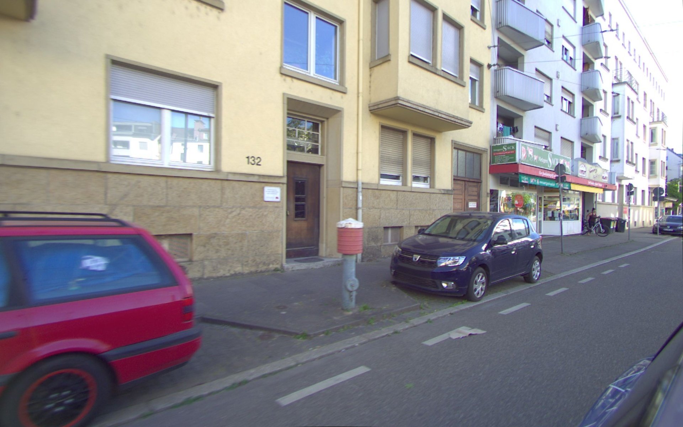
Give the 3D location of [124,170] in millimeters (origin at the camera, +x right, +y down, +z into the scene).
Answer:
(-3532, -621, 5862)

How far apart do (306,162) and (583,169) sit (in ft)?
54.7

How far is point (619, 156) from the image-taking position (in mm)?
26569

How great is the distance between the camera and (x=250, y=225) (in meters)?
7.36

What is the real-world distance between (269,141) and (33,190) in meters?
4.06

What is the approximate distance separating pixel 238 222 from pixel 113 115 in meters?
2.79

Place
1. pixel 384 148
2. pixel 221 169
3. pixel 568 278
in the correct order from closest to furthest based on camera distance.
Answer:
pixel 221 169, pixel 568 278, pixel 384 148

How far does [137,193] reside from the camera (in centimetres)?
601

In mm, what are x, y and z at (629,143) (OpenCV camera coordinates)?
(21809, -4710, 26289)

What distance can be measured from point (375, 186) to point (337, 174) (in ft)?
4.33

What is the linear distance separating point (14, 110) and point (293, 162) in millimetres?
5130

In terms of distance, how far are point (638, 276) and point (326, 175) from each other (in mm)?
7887

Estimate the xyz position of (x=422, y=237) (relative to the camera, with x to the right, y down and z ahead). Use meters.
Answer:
(1.64, 0.52, 6.81)

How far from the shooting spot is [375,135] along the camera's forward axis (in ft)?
32.2

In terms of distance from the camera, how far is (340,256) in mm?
8983

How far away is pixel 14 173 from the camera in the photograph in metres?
4.99

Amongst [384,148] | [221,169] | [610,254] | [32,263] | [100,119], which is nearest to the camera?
[32,263]

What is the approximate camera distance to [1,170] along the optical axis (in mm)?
4912

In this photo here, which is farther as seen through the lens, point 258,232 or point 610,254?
point 610,254

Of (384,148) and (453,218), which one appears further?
(384,148)

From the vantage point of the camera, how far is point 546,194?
1997cm

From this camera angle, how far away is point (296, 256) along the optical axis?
8.81 metres

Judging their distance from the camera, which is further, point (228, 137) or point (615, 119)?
point (615, 119)
